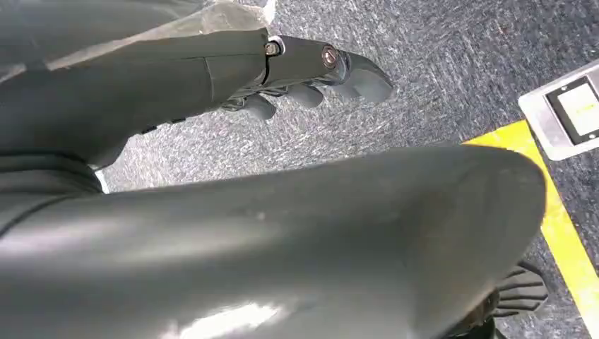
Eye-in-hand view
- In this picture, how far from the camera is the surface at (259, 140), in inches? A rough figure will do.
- 33 in.
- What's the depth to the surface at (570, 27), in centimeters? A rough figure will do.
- 44 cm.
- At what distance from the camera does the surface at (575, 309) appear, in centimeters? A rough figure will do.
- 51 cm.
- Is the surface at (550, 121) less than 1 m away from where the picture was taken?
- Yes.
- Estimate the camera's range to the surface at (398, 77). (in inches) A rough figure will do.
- 23 in.
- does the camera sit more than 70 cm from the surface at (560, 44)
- No.
